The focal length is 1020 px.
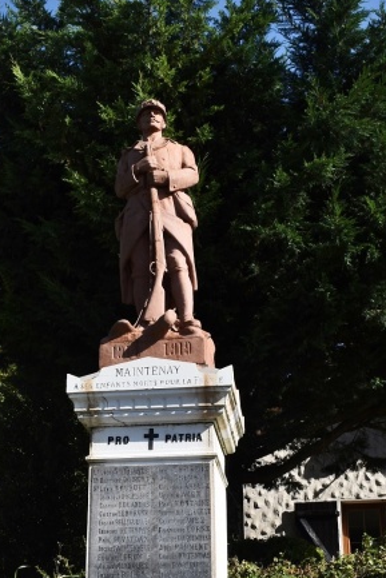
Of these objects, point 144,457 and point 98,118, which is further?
point 98,118

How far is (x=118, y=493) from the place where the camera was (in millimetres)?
7147

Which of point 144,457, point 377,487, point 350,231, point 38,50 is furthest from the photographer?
point 377,487

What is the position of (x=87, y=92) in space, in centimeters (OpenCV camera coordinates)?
(-138, -256, 1350)

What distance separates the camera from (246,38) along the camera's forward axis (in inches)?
570

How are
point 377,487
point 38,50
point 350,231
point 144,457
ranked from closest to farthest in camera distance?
point 144,457, point 350,231, point 38,50, point 377,487

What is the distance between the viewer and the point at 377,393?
13606mm

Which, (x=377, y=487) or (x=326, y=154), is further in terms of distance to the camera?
(x=377, y=487)

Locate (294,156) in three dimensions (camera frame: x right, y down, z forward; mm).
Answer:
(1278, -1658, 13017)

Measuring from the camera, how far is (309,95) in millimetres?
13322

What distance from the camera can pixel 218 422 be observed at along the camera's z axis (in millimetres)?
7371

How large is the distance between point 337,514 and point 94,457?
42.4 feet

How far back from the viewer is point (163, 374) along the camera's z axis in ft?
24.1

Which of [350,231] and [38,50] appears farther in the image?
[38,50]

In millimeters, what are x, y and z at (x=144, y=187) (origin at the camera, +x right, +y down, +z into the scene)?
(-388, -812, 8246)

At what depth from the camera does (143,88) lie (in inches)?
514

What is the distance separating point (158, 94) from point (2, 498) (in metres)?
5.93

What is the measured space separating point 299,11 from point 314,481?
9.23 meters

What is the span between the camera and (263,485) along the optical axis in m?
14.5

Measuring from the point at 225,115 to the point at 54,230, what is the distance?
2.92 m

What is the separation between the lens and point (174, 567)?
22.6 feet

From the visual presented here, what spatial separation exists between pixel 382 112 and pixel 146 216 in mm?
6294

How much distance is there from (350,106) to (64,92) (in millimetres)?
3681
